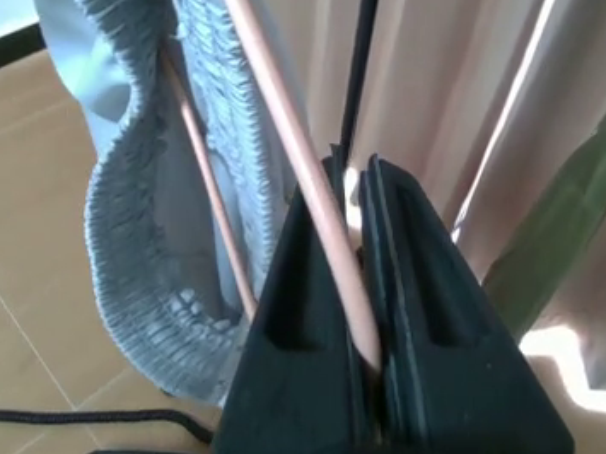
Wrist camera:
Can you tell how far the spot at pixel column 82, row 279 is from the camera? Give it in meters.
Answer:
1.300 meters.
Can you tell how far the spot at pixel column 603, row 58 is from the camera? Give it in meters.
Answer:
0.731 meters.
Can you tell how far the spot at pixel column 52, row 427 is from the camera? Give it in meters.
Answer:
1.110 meters.
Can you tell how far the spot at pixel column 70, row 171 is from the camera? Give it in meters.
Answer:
1.478 meters.
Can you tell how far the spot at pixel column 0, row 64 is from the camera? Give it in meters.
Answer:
1.750 meters.
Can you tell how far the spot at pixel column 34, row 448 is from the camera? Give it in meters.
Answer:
1.089 meters.
